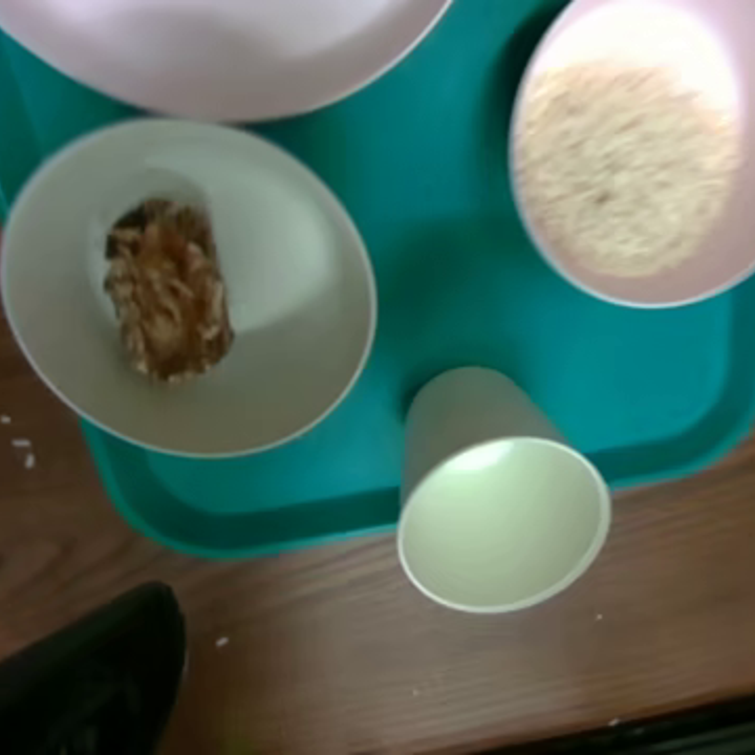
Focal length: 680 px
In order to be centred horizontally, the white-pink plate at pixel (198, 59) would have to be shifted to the right.
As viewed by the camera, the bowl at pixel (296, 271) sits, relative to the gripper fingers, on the left.
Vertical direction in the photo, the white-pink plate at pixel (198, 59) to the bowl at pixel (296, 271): down.
